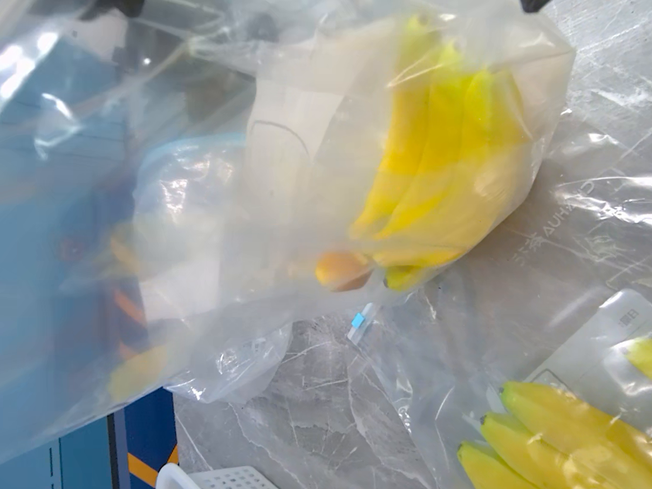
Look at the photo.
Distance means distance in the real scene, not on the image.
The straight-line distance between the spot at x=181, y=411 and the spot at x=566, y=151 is 615 mm.
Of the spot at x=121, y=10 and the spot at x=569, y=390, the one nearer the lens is the spot at x=121, y=10.
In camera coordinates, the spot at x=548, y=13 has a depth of 280 mm.
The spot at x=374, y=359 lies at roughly 391 mm from the camera.
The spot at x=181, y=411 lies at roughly 635 mm from the camera.
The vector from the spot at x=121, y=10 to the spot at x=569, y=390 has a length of 330 mm.
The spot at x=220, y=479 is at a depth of 462 mm.
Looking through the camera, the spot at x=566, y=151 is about 278 mm away.
